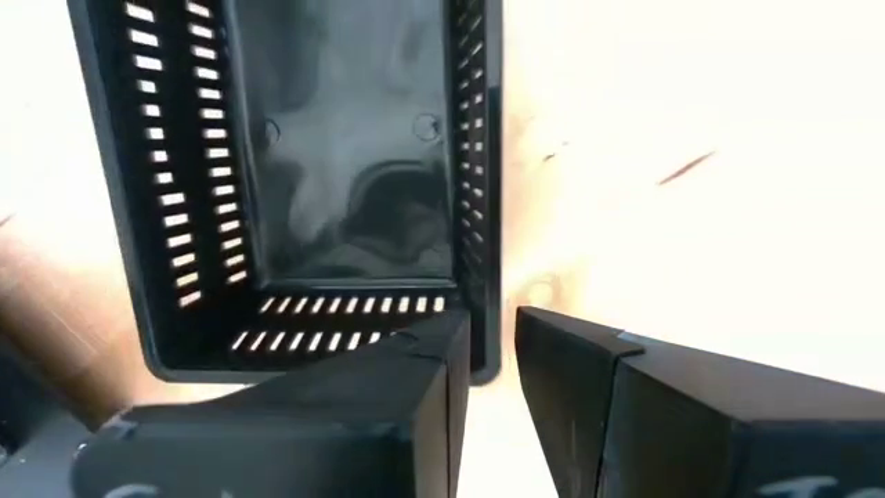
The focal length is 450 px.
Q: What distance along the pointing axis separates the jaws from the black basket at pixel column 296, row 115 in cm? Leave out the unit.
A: 8.4
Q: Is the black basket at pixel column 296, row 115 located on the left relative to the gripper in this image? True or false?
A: True
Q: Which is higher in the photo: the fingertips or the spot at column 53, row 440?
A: The fingertips
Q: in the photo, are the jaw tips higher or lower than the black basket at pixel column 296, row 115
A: Lower
